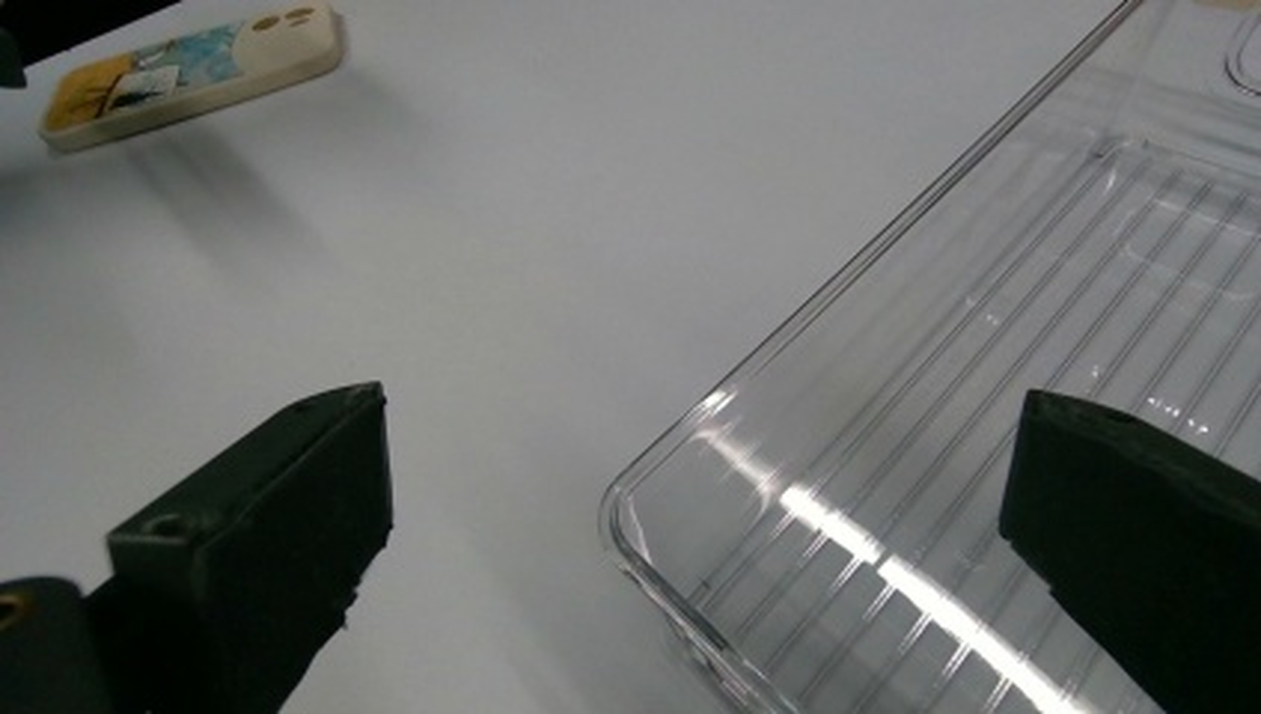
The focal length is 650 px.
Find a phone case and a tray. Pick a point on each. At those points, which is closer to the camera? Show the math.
Phone case: at (165, 81), depth ≈ 37.0 cm
Tray: at (1063, 275), depth ≈ 20.8 cm
Compare the depths: 20.8 < 37.0
Closer: tray
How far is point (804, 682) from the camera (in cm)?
15.4
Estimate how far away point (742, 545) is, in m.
0.175
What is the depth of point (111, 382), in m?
0.256
